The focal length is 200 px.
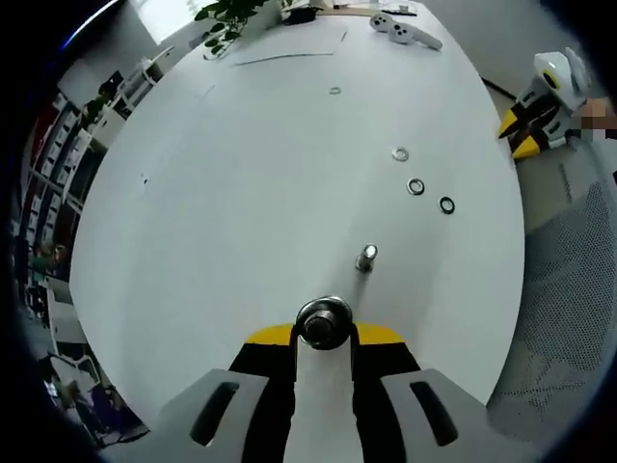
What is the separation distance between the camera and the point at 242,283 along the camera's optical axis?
0.628 feet

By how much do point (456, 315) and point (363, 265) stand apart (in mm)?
109

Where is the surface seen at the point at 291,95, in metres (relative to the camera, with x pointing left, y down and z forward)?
(0.044, -0.216, 0.260)

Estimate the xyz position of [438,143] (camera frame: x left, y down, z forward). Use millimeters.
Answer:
(-146, -113, 202)

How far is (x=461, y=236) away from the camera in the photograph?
171 mm

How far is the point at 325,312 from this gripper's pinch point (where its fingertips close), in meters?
0.006

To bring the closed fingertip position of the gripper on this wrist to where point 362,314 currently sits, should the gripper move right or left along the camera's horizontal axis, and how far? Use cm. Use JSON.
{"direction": "right", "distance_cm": 4.0}

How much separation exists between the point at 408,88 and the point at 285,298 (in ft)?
1.11

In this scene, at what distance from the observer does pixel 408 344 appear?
154mm

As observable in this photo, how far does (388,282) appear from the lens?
0.17 meters

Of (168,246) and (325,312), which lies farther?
(168,246)

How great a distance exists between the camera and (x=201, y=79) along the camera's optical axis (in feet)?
1.17

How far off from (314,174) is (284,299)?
0.13m

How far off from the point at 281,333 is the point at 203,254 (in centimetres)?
16.5

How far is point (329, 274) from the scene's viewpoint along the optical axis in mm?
182

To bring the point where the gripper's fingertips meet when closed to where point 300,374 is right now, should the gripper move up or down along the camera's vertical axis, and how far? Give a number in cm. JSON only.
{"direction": "down", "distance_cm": 8.2}

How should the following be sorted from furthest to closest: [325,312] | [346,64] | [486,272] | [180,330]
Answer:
[346,64] → [180,330] → [486,272] → [325,312]

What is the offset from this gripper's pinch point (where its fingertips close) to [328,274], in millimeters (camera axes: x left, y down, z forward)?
(-10, -14, 58)

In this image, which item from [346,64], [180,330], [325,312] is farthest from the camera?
[346,64]

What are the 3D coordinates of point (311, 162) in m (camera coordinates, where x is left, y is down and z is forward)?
(0.009, -0.080, 0.217)

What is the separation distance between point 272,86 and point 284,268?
30.5 centimetres

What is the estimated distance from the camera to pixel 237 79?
1.017 ft

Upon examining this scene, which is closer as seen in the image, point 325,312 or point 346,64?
point 325,312

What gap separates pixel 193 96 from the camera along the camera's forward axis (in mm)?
328

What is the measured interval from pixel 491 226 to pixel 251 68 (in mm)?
513

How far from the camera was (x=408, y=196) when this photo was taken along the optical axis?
19.0 cm
